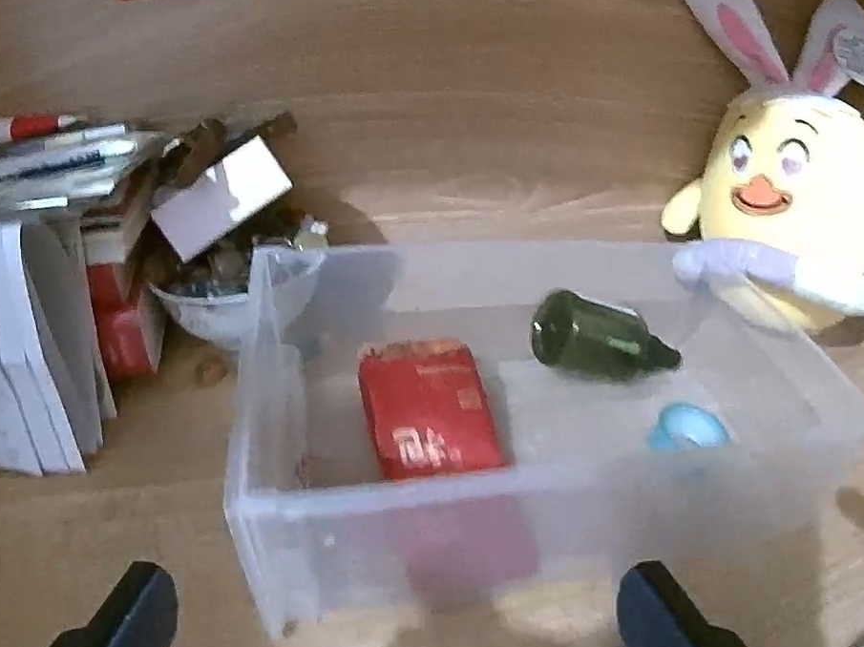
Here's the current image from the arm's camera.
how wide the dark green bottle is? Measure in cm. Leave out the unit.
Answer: 3.8
